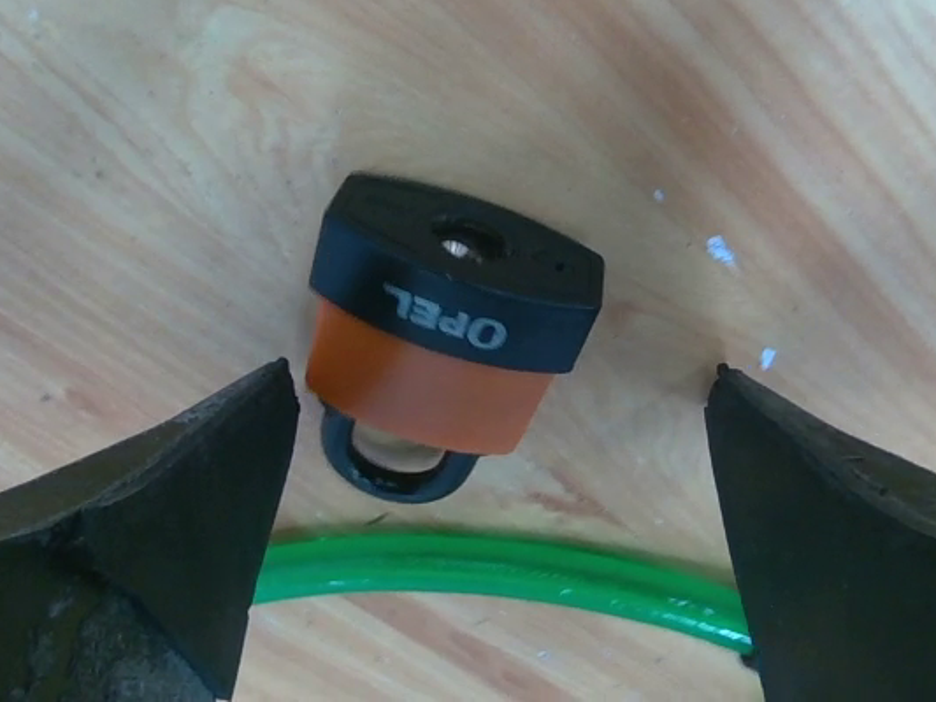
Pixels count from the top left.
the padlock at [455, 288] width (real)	4.1 cm.
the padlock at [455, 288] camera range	11.6 cm.
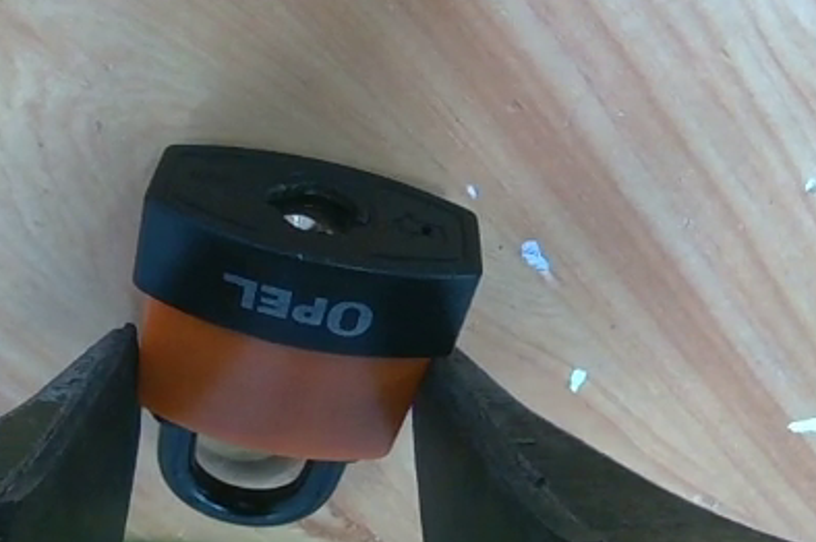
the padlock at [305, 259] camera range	11.3 cm.
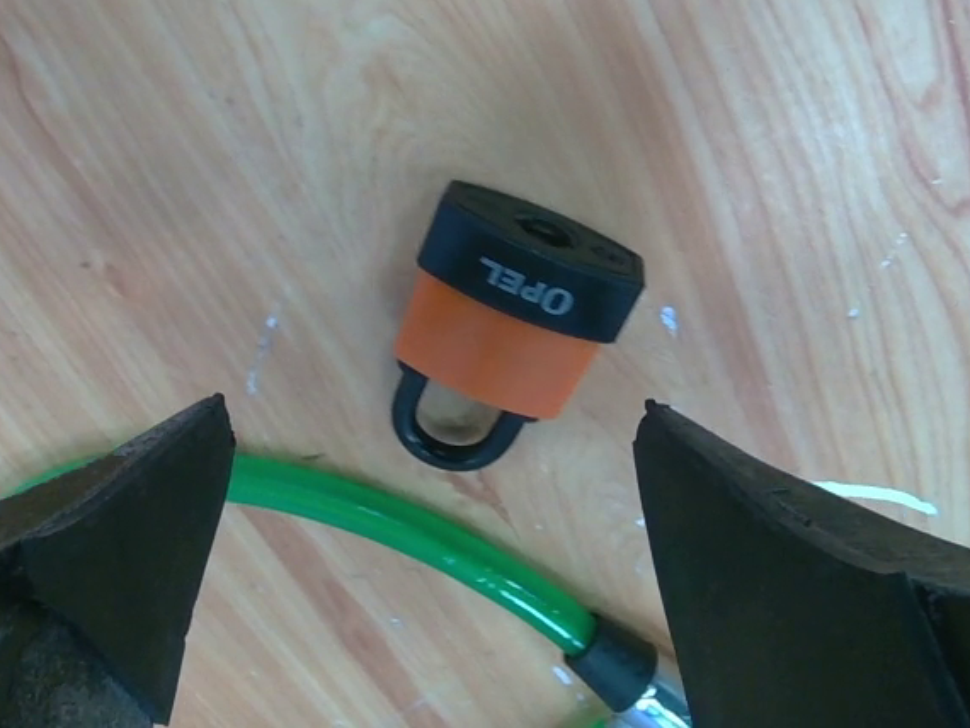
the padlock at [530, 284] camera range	14.8 cm.
